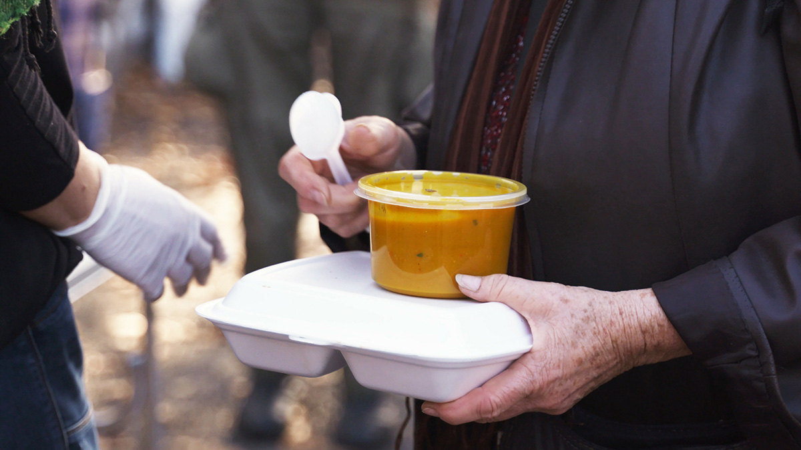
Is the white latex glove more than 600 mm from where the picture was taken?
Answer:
Yes
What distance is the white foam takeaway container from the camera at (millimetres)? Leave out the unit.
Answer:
577
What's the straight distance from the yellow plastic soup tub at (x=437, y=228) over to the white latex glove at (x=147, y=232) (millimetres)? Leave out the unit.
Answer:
320
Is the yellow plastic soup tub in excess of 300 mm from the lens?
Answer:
Yes
